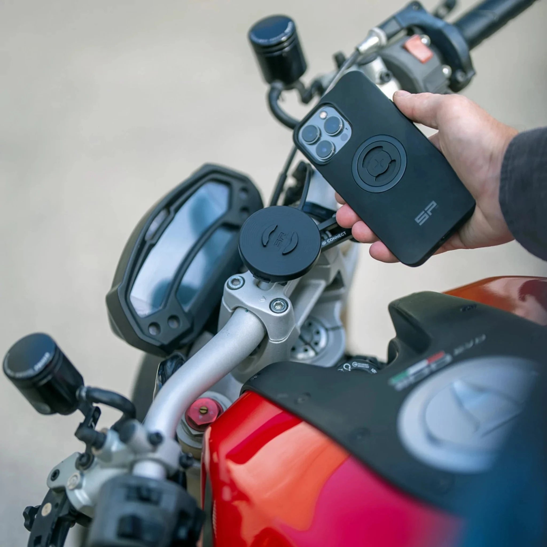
Prompt: Estimate the physical length of the smartphone from the picture. Measure in inches. Tell me briefly.
Response: The physical length of the smartphone comes to roughly 5.7 inches.

Prompt: Edge to edge, how wide is the smartphone (inches)? Tell me briefly.
Response: The breadth of the smartphone is about 3.1 inches.

Prompt: What gripper opening do I need for the silver handlebar tube (inches)? Tell me briefly.
Response: For the silver handlebar tube, the width is 0.9 inches.

Prompt: How about the triple camera module, does it exceed 0.6 inches across?
Response: yes

